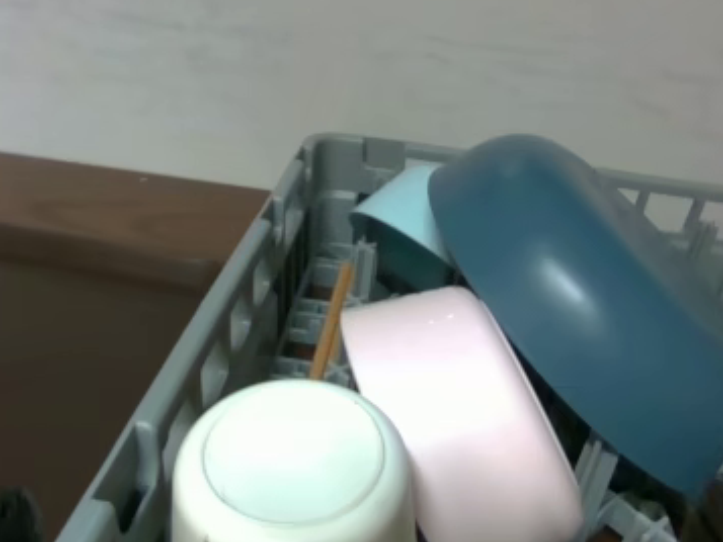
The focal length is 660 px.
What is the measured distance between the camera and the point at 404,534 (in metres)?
0.162

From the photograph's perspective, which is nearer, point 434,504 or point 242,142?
point 434,504

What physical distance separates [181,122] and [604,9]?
375 millimetres

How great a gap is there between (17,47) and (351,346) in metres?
0.539

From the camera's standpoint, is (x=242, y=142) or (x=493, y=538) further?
(x=242, y=142)

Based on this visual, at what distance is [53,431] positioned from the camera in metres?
0.322

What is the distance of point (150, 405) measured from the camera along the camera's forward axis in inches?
8.16

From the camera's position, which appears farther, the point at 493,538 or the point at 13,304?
the point at 13,304

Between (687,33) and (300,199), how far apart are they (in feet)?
1.138

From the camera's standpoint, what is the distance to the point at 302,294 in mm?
441

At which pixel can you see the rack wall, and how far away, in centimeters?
(197, 381), 23.9 centimeters

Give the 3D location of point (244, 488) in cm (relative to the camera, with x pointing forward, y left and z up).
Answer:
(15.0, 2.7, -5.0)

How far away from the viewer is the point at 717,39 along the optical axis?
0.529 m

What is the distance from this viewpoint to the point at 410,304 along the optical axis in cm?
24.8

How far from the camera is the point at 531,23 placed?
0.539m

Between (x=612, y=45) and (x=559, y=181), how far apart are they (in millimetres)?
315

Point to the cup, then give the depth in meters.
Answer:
[298, 502], 0.148 meters

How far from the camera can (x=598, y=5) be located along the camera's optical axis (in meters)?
0.528

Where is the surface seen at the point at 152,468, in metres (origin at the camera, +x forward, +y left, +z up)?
(0.201, 0.065, -0.062)
